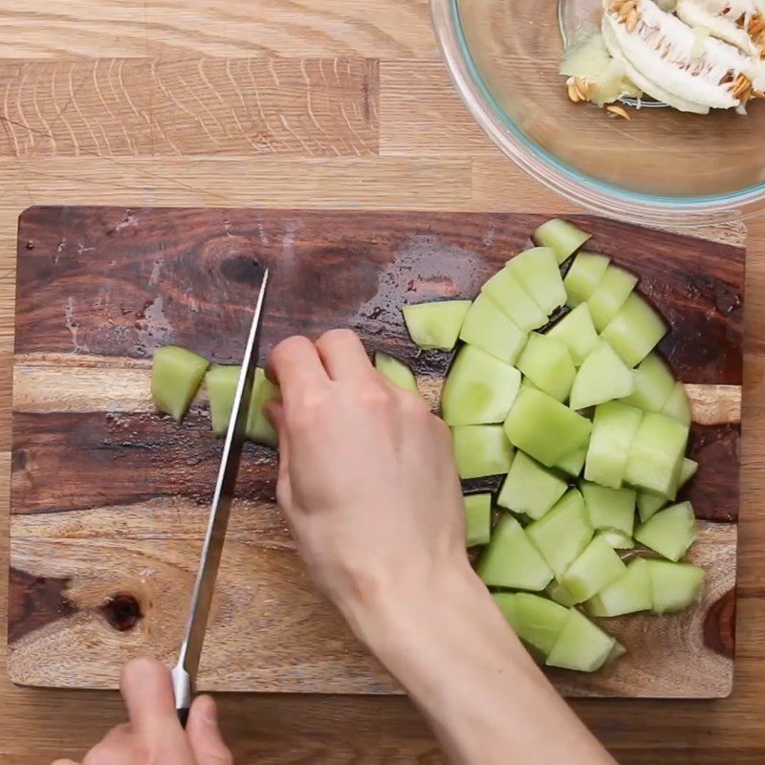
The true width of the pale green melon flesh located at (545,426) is 1 in.
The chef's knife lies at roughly 29 in from the camera.
